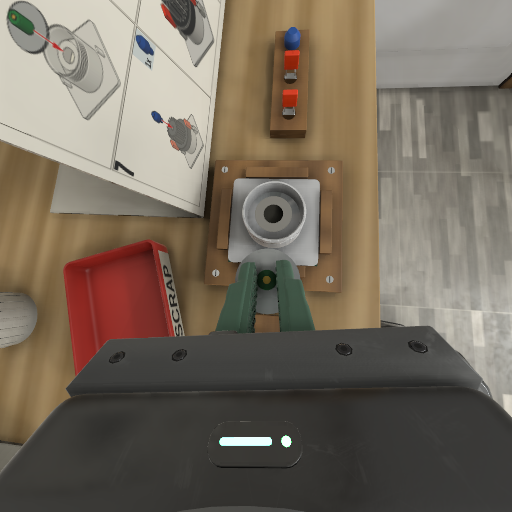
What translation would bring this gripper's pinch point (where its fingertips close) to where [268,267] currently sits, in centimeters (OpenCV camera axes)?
(0.2, -0.4, 0.8)

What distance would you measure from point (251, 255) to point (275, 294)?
0.116ft

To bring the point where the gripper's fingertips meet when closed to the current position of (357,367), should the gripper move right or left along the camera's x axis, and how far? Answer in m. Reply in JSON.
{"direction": "right", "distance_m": 0.020}

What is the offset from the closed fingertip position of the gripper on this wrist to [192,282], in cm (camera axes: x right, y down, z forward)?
(-7.7, 1.6, 7.9)

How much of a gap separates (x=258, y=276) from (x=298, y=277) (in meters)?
0.032

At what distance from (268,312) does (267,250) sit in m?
0.047

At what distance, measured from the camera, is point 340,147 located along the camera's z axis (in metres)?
0.249

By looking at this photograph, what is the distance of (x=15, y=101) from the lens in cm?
13.1

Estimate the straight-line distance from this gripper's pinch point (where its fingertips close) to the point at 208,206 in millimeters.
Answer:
130

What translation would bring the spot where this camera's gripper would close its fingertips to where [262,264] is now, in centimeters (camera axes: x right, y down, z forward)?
(-0.3, -0.6, 0.9)

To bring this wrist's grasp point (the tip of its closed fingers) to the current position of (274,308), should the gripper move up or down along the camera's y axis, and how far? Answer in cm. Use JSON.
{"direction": "down", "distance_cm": 2.7}

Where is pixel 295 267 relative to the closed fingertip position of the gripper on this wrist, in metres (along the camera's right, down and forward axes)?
(0.022, -0.004, 0.006)

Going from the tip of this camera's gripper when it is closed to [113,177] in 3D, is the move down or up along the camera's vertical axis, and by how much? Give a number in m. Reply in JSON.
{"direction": "up", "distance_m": 0.074}

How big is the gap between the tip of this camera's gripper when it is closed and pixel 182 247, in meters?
0.127

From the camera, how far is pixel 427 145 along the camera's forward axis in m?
1.013

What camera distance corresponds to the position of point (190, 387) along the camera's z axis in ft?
0.196

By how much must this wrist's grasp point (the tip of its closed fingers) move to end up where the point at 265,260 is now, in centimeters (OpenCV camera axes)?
(0.0, -0.9, 0.9)

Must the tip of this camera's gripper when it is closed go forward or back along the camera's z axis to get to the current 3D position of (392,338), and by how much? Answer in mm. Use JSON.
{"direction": "back", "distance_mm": 96}

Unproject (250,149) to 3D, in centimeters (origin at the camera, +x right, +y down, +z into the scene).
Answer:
(-0.6, -12.5, 25.9)

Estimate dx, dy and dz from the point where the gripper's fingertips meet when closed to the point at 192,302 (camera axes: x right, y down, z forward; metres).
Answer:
(-0.076, 0.038, 0.076)
